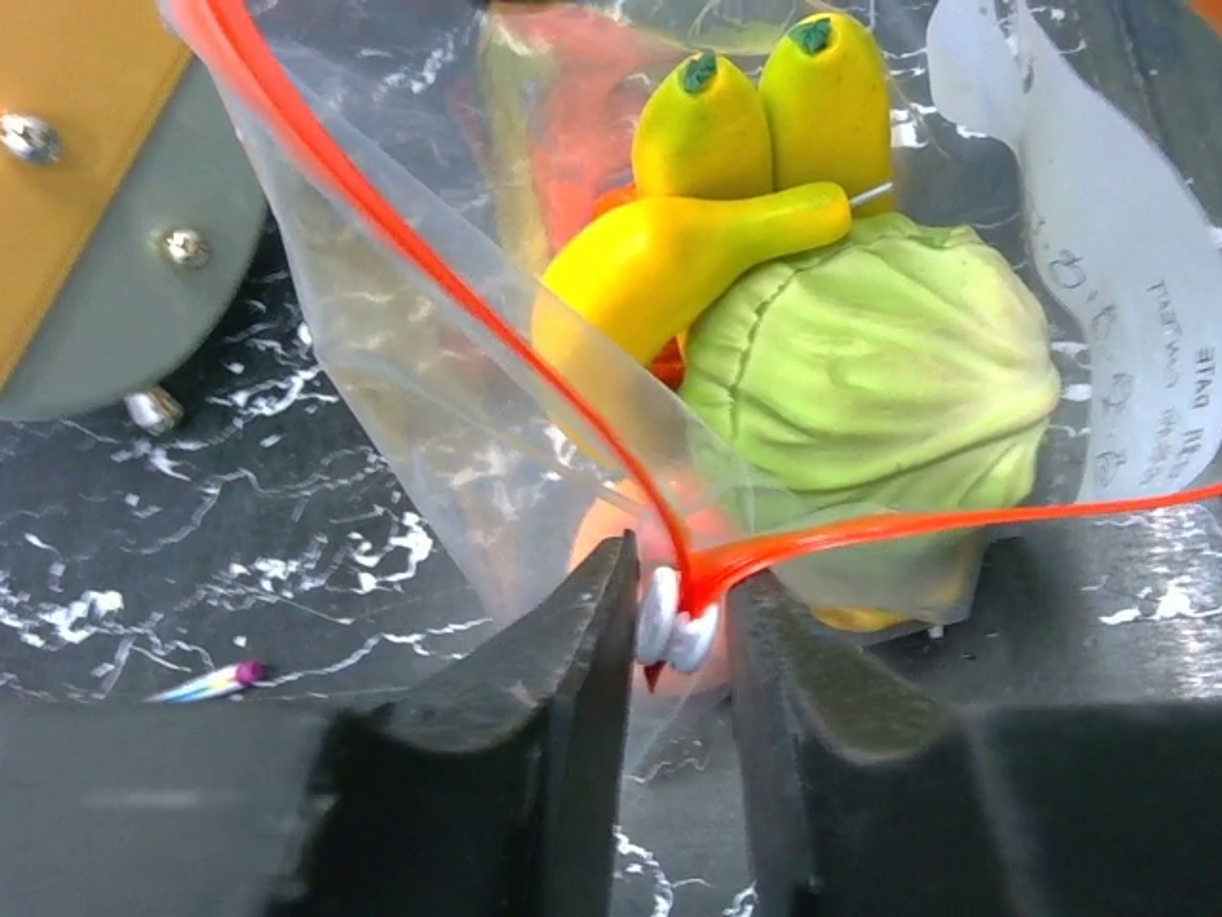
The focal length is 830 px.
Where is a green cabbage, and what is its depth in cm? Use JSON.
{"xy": [871, 381], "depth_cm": 18.1}
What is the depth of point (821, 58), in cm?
18.2
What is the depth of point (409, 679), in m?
0.347
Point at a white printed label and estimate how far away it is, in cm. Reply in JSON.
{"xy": [1137, 268], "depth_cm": 18.0}
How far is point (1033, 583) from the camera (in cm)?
27.8
